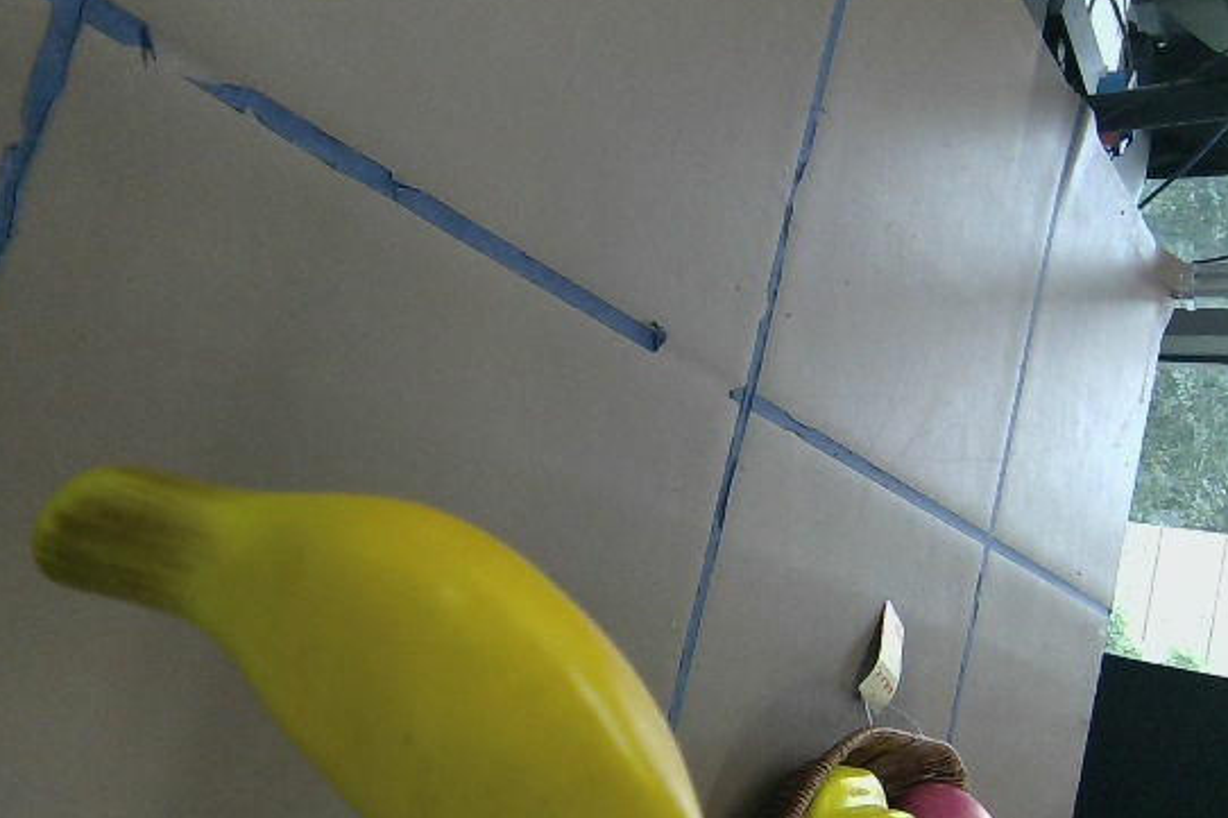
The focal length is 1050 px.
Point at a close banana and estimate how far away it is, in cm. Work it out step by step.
Location: (472, 714)
Endpoints: (345, 795), (554, 588)
Size in the image = √((554 − 345)² + (795 − 588)²) = 294 px
Real size ≈ 4.1 cm
Depth = focal length × real size / size in the image = 1050 × 4.1 / 294 = 14.6 cm
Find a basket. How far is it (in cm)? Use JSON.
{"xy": [905, 760], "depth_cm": 72.4}
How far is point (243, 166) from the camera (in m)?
0.354
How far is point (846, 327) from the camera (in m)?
0.665
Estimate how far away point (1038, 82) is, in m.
0.861
